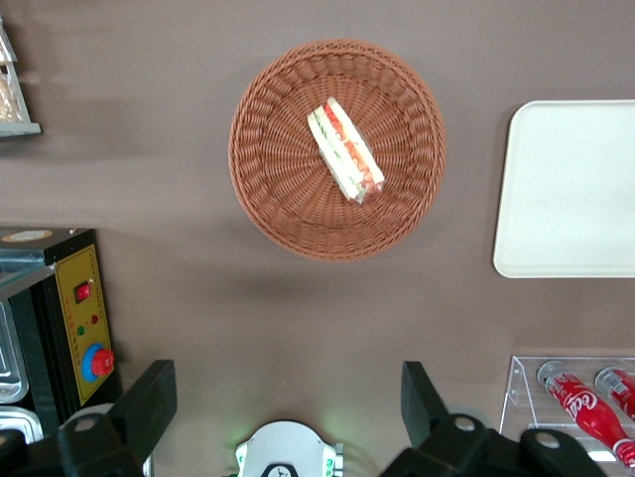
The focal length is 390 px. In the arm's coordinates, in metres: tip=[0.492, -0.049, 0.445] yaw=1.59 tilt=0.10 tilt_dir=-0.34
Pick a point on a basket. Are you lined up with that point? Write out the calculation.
Basket: at (268, 199)
Spot straight below the gripper: (319, 205)
Gap right in the picture ~ -0.077 m
Gap up in the picture ~ 0.011 m
Picture right, in the arm's axes = (cos(yaw), sin(yaw)) = (cos(1.59), sin(1.59)) = (-0.019, 1.000)
Picture up, in the arm's axes = (-sin(yaw), cos(yaw)) = (-1.000, -0.019)
Move = gap right * picture right + gap up * picture up = -0.077 * (-0.019, 1.000) + 0.011 * (-1.000, -0.019) = (-0.010, -0.077) m
New position = tip + move = (0.492, -0.049) + (-0.010, -0.077) = (0.482, -0.126) m
Length of the move = sqrt((-0.010)**2 + (-0.077)**2) = 0.078 m
Lined up (within 0.02 m)? 0.078 >= 0.02, so no
